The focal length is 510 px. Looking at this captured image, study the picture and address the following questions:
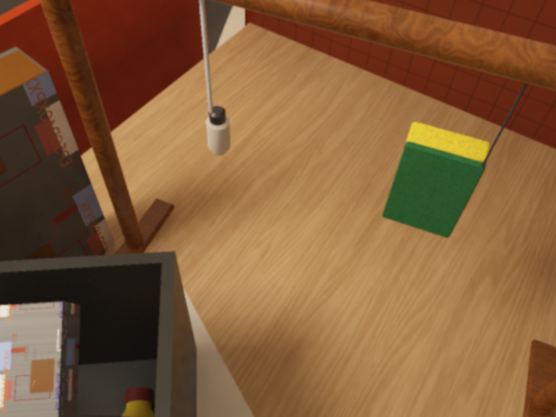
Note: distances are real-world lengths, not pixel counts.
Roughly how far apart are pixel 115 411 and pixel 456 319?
0.429 m

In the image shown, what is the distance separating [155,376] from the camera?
0.592 m

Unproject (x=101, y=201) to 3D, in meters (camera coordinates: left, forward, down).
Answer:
(0.263, 0.748, -0.011)

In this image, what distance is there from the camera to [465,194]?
0.391 metres

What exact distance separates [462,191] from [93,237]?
0.466 meters

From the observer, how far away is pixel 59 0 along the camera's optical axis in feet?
1.310

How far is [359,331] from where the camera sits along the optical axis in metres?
0.640

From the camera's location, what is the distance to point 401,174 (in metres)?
0.400

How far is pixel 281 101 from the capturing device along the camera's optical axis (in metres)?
0.899

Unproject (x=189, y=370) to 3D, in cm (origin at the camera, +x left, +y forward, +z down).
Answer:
(9.0, 51.3, 16.4)

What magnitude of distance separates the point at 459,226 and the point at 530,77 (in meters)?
0.481

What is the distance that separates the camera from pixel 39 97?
0.475 m

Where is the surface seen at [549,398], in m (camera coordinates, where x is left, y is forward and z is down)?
(-0.291, 0.550, 0.204)

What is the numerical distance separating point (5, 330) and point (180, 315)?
0.476ft

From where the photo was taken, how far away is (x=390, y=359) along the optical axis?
2.033 feet

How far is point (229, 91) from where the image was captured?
91.0 cm
